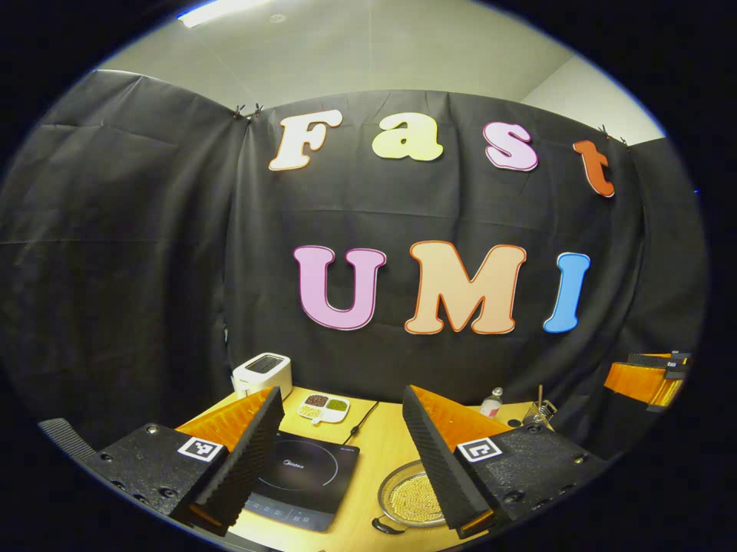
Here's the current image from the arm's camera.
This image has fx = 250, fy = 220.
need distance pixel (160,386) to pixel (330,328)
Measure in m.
0.671 meters.

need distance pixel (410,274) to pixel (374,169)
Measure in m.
0.380 meters.

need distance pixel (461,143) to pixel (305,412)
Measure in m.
1.072 meters.

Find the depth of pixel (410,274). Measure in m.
0.679 meters.

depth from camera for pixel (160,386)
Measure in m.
0.526 meters.

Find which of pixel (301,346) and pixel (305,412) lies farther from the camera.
Pixel (301,346).

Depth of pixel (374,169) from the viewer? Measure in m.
0.694 meters.

